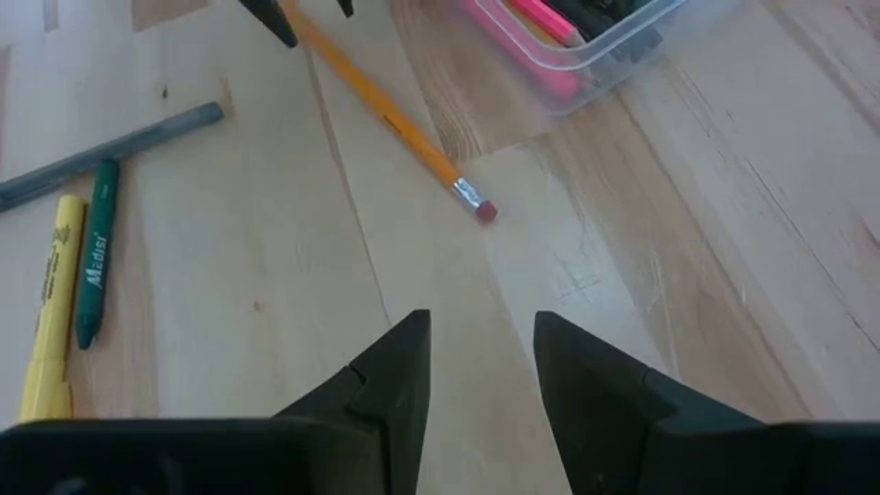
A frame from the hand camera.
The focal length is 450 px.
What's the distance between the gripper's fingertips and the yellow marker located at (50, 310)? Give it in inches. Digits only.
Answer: 7.4
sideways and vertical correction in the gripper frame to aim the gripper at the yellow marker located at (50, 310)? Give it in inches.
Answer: left 6.8, down 1.2
